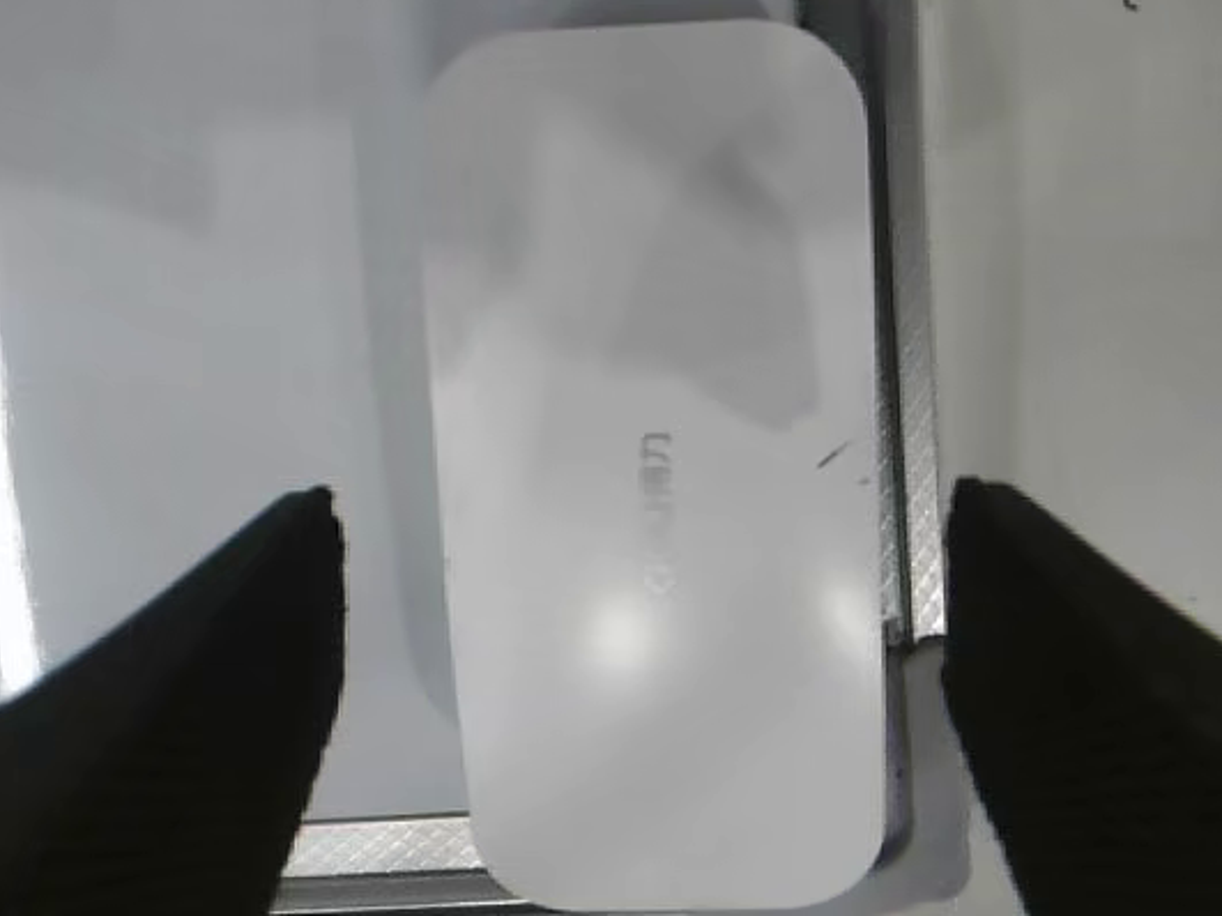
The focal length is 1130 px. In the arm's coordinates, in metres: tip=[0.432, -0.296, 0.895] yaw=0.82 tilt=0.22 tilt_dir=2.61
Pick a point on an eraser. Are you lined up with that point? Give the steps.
Eraser: at (645, 479)
Going straight down, the gripper lands at: (645, 461)
Offset right in the image ≈ 0.000 m
Offset up in the image ≈ -0.003 m
Image right, in the arm's axes = (cos(yaw), sin(yaw)) = (cos(0.82), sin(0.82)) = (0.682, 0.731)
Image up, in the arm's axes = (-sin(yaw), cos(yaw)) = (-0.731, 0.682)
Move = offset right × image right + offset up × image up = 0.000 × (0.682, 0.731) + (-0.003) × (-0.731, 0.682) = (0.002, -0.002) m
New position = tip + move = (0.432, -0.296) + (0.002, -0.002) = (0.434, -0.298) m
Distance to move = √(0.002² + (-0.002)²) = 0.003 m
Lined up (within 0.02 m)? 0.003 < 0.02, so yes
